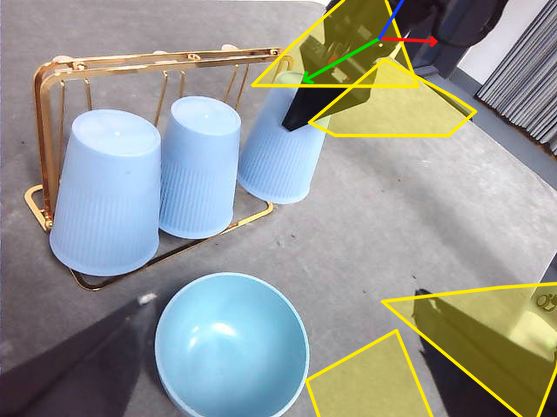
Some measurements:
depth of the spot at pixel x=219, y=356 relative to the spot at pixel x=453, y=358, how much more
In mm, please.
243 millimetres
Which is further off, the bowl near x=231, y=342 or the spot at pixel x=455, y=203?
The spot at pixel x=455, y=203
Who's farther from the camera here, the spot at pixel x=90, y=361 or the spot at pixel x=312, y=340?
The spot at pixel x=312, y=340
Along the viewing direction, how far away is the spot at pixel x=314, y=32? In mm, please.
926 millimetres
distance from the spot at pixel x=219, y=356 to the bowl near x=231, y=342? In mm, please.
15 millimetres
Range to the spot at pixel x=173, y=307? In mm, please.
309 millimetres
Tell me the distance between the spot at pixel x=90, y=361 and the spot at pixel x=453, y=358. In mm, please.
85 millimetres
